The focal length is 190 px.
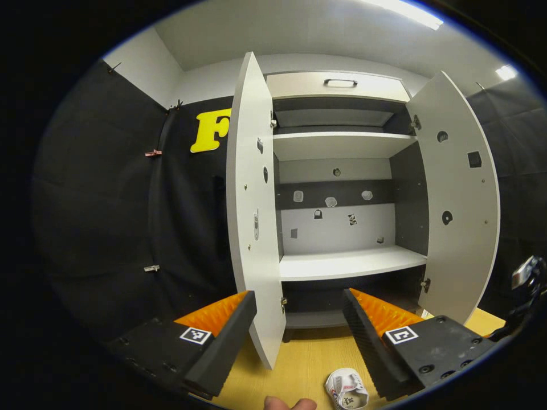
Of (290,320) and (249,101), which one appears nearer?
(249,101)

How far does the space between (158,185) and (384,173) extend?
3.823ft

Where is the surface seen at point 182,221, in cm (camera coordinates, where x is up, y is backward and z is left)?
(-9.7, -90.5, 49.9)

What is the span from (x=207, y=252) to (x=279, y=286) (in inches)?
22.80

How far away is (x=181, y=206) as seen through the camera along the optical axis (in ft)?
2.985

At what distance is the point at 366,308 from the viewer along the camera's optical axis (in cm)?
9.5

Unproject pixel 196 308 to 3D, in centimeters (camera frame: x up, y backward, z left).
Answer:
(-69.1, -86.0, 49.0)

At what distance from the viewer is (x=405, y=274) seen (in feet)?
1.675

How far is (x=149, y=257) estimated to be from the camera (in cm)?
79.9

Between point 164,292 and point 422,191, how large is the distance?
4.445 feet

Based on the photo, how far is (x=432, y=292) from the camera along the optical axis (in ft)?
1.048

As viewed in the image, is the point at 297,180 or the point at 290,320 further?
the point at 297,180

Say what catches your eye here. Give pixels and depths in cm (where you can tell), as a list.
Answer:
- cabinet [350, 262]: 53.3 cm
- shoe [346, 388]

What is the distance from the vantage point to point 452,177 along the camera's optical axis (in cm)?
28.0

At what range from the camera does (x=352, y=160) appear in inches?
27.96

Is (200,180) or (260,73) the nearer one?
(260,73)

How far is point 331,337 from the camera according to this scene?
0.466m

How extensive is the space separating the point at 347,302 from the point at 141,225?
3.346 ft
